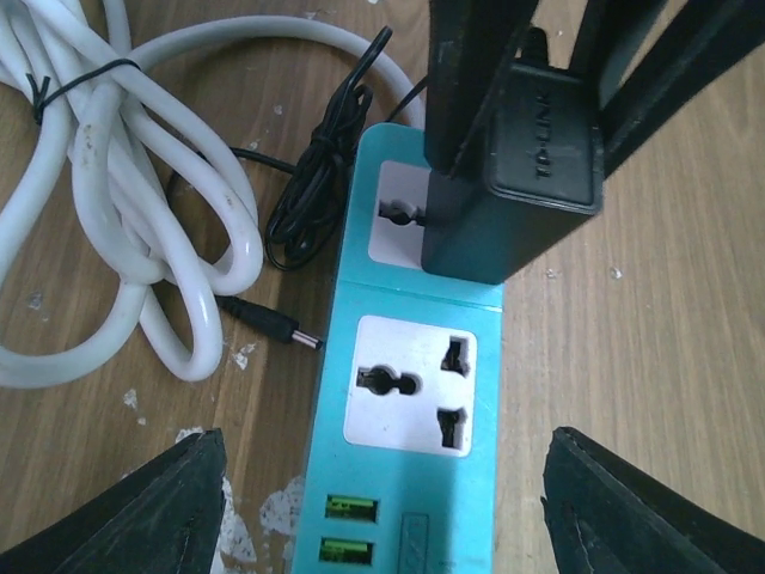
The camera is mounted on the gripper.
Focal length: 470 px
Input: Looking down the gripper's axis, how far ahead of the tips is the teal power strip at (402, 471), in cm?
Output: ~1.5 cm.
